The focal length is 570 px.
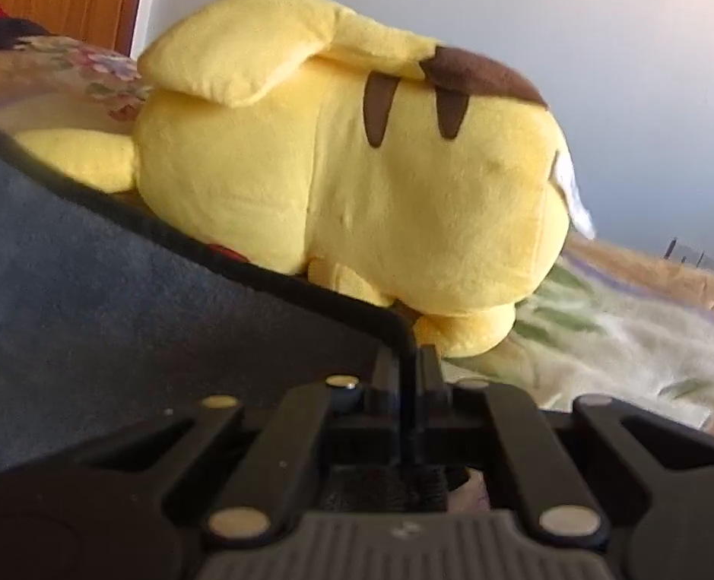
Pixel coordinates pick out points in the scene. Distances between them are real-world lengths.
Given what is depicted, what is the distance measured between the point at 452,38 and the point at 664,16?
53.7 cm

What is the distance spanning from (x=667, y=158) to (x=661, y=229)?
18.6cm

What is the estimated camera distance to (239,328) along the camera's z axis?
0.574 ft

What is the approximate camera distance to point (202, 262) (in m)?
0.183

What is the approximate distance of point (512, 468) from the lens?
2.74 inches

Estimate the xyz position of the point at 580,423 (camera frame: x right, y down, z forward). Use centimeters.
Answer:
(3.5, 2.2, 8.2)

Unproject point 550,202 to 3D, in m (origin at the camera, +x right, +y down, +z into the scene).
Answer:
(0.138, -0.061, 0.383)

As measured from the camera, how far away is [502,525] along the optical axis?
2.29 inches

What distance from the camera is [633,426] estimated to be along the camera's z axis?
0.078m

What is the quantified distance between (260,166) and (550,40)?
107.9 cm

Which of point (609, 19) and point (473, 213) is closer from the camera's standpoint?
point (473, 213)

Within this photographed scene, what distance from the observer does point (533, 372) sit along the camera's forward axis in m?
0.427

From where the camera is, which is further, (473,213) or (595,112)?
(595,112)

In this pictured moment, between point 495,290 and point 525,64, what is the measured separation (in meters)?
1.060

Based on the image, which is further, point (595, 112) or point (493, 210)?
point (595, 112)

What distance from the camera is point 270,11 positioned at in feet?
1.328

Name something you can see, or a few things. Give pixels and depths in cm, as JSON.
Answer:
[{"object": "yellow plush toy", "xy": [359, 182], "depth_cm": 41.5}, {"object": "floral bedspread", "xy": [694, 358], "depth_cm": 49.1}, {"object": "grey towel", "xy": [48, 275], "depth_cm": 19.1}]

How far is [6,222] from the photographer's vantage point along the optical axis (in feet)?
0.629
